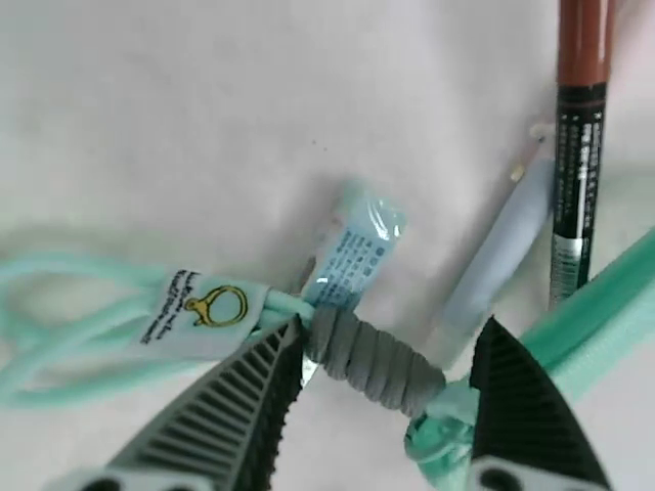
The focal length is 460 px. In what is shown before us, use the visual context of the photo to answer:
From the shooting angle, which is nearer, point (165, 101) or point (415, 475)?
point (165, 101)

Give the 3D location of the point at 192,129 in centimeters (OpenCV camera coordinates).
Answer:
(-4.3, -3.7, 14.5)

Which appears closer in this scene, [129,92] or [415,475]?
[129,92]

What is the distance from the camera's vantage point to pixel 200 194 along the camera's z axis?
0.497 feet

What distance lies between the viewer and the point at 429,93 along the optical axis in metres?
0.15

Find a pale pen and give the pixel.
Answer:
(501, 256)

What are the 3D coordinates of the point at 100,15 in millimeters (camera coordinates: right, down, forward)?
(-66, -67, 134)

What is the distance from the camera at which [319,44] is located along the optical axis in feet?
0.48

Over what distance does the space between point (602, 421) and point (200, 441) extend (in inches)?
7.64

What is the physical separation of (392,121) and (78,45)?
0.10 meters

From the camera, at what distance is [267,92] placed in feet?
0.48

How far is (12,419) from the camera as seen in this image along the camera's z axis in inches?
6.80

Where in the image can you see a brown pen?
(578, 123)

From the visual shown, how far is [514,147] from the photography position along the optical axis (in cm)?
15.9

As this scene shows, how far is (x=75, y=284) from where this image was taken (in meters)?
0.16

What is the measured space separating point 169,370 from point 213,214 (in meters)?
0.06

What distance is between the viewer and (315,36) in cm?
14.4
